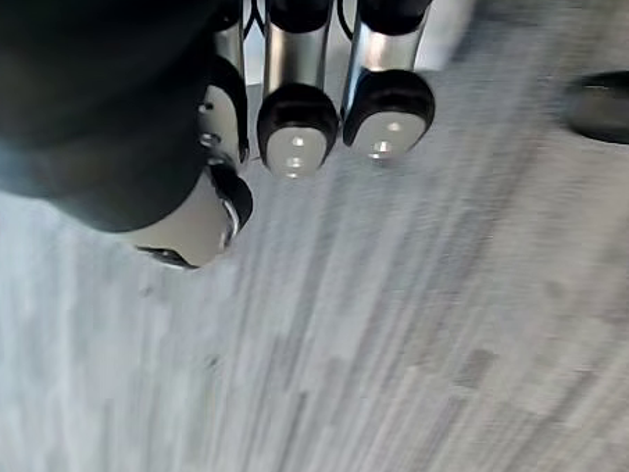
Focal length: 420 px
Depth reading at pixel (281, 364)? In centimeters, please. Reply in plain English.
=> It's 77.3 cm away.
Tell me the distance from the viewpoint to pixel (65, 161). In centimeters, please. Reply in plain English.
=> 7.6 cm or so.
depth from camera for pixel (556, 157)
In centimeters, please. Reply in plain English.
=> About 49.4 cm from the camera.
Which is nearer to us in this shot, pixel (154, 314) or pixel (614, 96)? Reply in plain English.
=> The nearer one is pixel (614, 96).
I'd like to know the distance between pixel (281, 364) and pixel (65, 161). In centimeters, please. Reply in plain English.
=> Straight line: 74.0 cm.
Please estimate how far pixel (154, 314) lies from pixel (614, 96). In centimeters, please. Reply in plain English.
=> Somewhere around 75.9 cm.
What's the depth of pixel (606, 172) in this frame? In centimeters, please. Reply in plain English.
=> Roughly 49.2 cm from the viewpoint.
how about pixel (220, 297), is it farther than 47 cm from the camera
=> Yes
